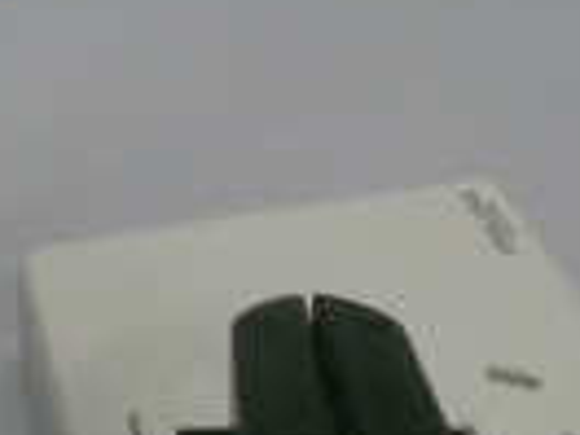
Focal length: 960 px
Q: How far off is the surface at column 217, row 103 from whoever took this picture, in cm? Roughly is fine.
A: Around 22 centimetres
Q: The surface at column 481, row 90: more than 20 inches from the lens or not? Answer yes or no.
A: No
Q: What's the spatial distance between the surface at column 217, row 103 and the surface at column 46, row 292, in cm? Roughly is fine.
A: Around 9 centimetres
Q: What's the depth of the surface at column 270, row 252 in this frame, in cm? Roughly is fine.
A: Around 15 centimetres
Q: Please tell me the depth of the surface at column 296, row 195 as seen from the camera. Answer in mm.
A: Around 200 millimetres
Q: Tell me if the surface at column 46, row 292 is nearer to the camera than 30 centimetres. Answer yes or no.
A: Yes
